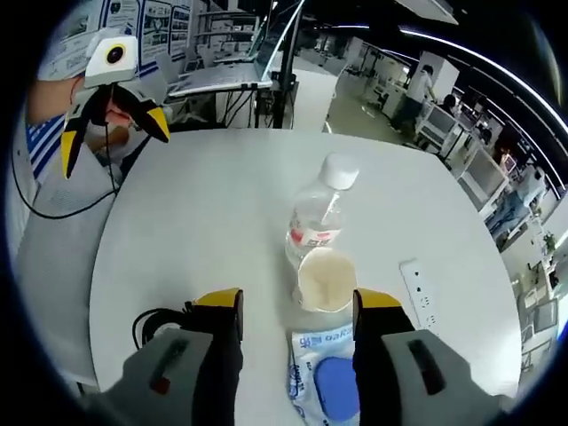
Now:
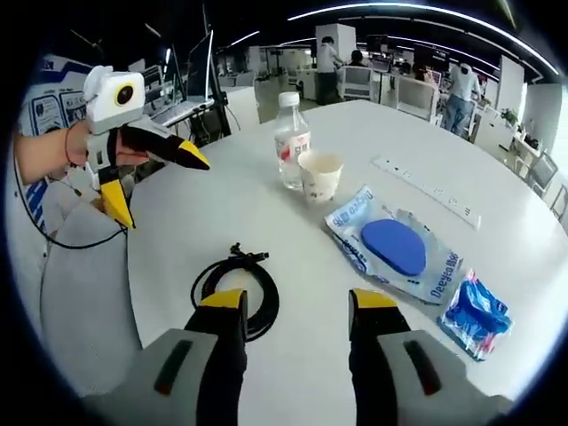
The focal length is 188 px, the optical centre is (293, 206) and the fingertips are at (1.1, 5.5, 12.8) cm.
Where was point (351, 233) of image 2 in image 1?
[309, 360]
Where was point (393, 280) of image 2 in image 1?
[311, 416]
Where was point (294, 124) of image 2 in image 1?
[327, 211]
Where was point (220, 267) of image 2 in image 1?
[158, 315]
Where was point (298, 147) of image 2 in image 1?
[315, 241]
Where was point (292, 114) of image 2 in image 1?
[332, 196]
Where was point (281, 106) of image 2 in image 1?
[325, 183]
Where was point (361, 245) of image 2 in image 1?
[310, 375]
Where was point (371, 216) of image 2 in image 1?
[339, 353]
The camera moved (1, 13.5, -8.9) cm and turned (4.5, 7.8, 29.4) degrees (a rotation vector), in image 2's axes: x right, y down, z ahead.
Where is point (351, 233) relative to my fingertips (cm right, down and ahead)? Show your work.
Match in image 1: (309, 360)
Lens distortion: too large to triangulate
Estimated depth ~ 25.2 cm
Right of the camera ~ 8.1 cm
Down from the camera ~ 3.8 cm
From the fingertips = (right, down, depth) - fingertips = (8.1, 3.8, 25.2) - (1.1, 5.5, 12.8) = (7.0, -1.7, 12.4) cm
Would closing now pinch that exact spot? no
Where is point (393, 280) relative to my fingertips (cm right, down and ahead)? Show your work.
Match in image 1: (311, 416)
Lens distortion: too large to triangulate
Estimated depth ~ 19.6 cm
Right of the camera ~ 12.3 cm
Down from the camera ~ 9.1 cm
From the fingertips = (right, down, depth) - fingertips = (12.3, 9.1, 19.6) - (1.1, 5.5, 12.8) = (11.2, 3.6, 6.8) cm
Would closing now pinch that exact spot? no
